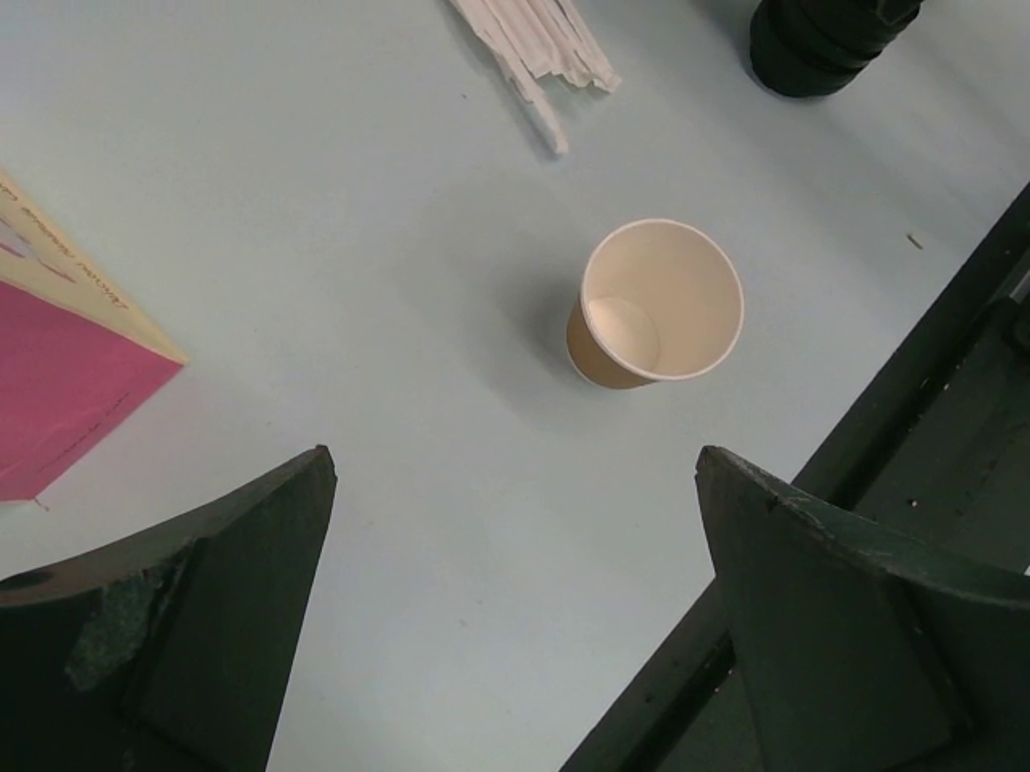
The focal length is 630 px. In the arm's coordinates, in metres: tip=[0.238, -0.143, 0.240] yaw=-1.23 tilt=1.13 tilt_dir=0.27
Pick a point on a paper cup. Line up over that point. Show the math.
Paper cup: at (652, 306)
Going straight down, the gripper lands at: (460, 514)
Error right in the picture ≈ 0.121 m
Error up in the picture ≈ 0.132 m
Picture right, in the arm's axes = (cos(yaw), sin(yaw)) = (cos(-1.23), sin(-1.23)) = (0.334, -0.942)
Picture up, in the arm's axes = (-sin(yaw), cos(yaw)) = (0.942, 0.334)
Move = error right × picture right + error up × picture up = 0.121 × (0.334, -0.942) + 0.132 × (0.942, 0.334) = (0.165, -0.070) m
Target = tip + move = (0.238, -0.143) + (0.165, -0.070) = (0.403, -0.213) m
Length of the move = √(0.165² + (-0.070)²) = 0.179 m
Lined up before moving (within 0.02 m)? 0.179 ≥ 0.02, so no
